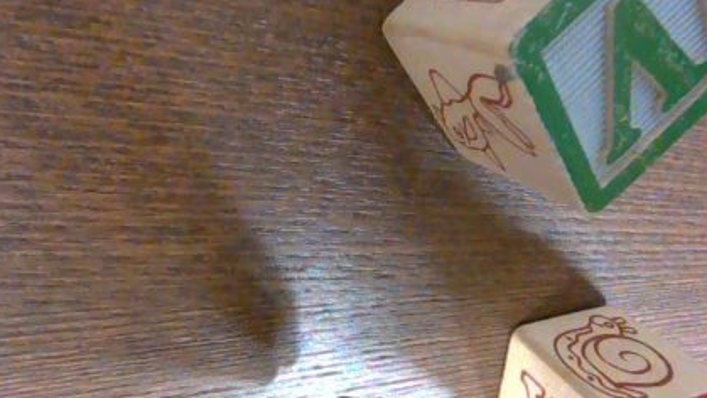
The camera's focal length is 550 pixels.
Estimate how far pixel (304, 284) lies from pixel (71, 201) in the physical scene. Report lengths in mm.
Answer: 41
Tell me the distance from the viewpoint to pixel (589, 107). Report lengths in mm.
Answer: 69
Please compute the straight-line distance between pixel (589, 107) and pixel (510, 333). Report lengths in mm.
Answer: 70
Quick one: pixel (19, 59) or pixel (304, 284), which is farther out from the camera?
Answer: pixel (304, 284)
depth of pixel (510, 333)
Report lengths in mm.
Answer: 125
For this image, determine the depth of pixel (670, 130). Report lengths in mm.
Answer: 76
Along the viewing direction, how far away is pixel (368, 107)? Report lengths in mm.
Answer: 91
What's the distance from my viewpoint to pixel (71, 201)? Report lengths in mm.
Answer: 77
